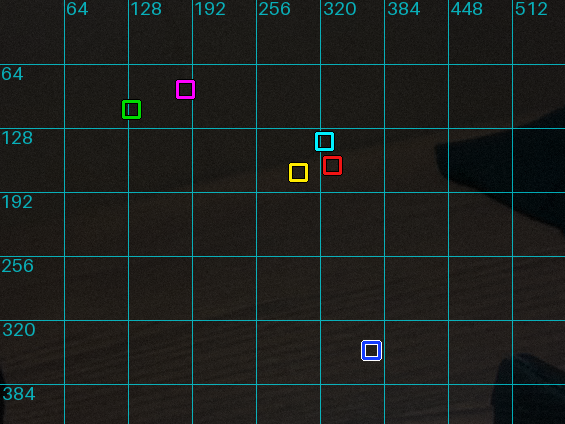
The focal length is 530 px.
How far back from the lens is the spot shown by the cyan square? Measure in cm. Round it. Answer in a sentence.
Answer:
The spot shown by the cyan square appears at a camera distance of 64 centimetres.
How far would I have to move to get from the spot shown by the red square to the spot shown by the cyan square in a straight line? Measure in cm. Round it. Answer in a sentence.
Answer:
The spot shown by the cyan square lies at a distance from the spot shown by the red square of about 4 centimetres.
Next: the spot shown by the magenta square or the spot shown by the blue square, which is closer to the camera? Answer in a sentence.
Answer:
Between the spot shown by the magenta square and the spot shown by the blue square, the lens is nearest to the spot shown by the blue square.
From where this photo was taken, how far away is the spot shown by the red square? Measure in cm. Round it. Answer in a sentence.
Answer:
From the look of it, the spot shown by the red square is 61 centimetres from the camera.
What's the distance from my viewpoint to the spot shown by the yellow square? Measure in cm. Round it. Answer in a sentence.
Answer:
The spot shown by the yellow square lies at roughly 61 centimetres from the camera.
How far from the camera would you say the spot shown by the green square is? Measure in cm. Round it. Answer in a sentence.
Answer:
The range from the camera to the spot shown by the green square is 60 centimetres.
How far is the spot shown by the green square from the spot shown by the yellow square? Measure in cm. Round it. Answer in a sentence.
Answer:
The spot shown by the green square and the spot shown by the yellow square are 21 centimetres apart.
